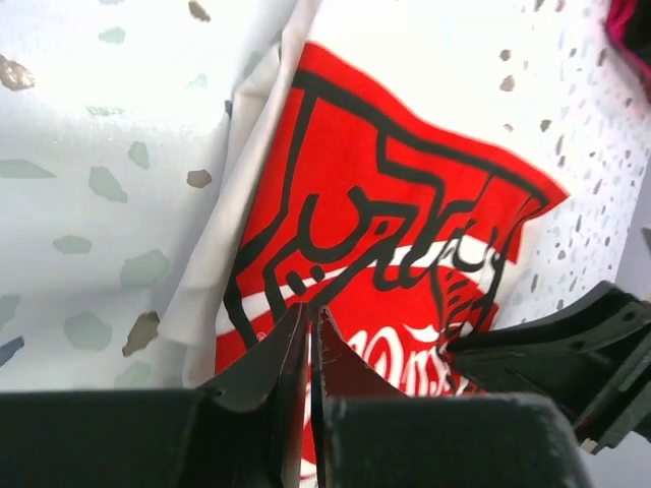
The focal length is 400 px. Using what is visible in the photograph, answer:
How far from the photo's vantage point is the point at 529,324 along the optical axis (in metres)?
0.276

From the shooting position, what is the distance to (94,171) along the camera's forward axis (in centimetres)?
13.9

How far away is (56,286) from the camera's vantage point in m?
0.140

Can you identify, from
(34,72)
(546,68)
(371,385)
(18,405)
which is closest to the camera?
(18,405)

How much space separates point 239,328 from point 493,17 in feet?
0.835

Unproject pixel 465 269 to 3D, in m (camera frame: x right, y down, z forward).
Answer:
(0.089, 0.015, 0.265)

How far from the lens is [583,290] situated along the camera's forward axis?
1.686 feet

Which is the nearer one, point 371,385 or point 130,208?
point 371,385

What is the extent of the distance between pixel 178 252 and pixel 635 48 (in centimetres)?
43.9

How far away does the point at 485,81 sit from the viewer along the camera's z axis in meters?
0.271

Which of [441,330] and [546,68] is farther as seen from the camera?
[546,68]

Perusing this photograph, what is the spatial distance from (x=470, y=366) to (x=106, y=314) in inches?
8.93

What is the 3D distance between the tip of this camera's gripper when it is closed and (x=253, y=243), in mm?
41

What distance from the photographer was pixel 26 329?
13.8 centimetres

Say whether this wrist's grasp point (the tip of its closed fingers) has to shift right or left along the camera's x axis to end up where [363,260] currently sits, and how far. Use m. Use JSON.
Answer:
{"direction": "right", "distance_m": 0.025}

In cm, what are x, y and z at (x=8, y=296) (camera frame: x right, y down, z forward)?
(-10.9, 1.7, 13.2)

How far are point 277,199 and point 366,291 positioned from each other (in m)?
0.076

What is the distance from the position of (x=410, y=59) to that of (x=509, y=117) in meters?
0.128

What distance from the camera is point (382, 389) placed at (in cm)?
7.5

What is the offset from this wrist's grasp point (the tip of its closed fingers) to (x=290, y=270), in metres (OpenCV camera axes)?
(-0.011, -0.014, 0.034)

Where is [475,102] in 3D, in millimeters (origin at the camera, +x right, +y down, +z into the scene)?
(97, -98, 267)

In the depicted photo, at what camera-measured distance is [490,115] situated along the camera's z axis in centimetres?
28.4

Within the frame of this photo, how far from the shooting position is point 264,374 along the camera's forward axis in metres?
0.083

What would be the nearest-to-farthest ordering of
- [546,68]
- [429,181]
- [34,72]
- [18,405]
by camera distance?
[18,405] → [34,72] → [429,181] → [546,68]

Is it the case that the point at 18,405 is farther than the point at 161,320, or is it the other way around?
the point at 161,320

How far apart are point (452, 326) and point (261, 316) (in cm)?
15.9

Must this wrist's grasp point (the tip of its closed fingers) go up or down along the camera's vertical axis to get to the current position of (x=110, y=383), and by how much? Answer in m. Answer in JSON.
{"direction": "down", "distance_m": 0.031}
